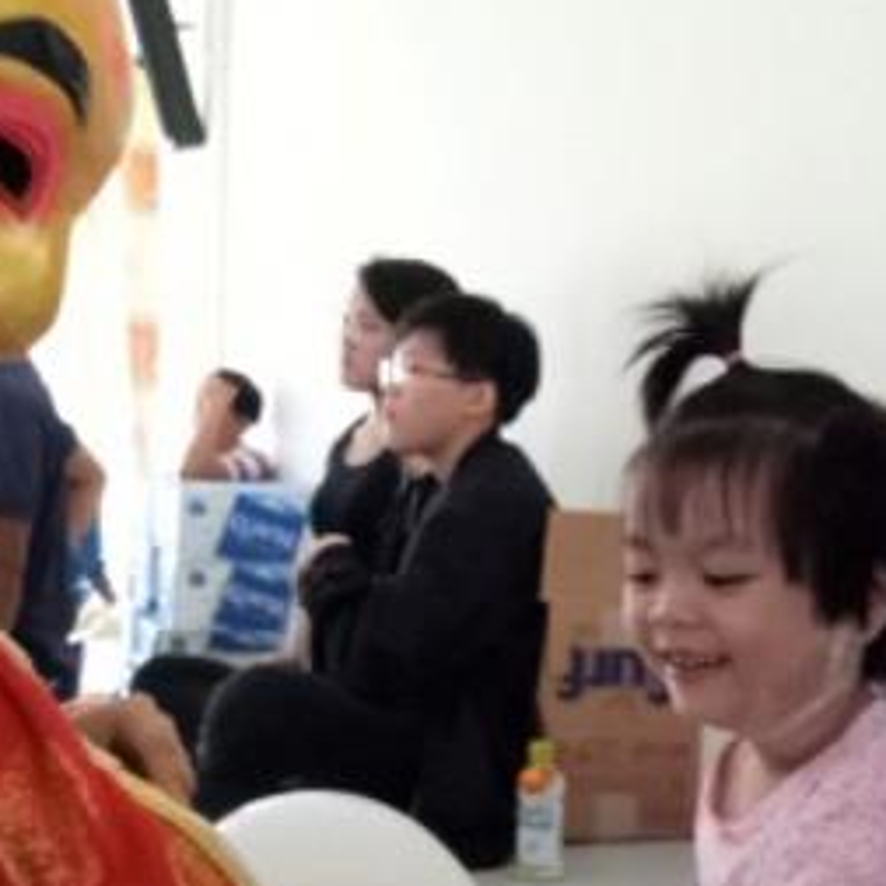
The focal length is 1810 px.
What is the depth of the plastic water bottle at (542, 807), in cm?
215.0
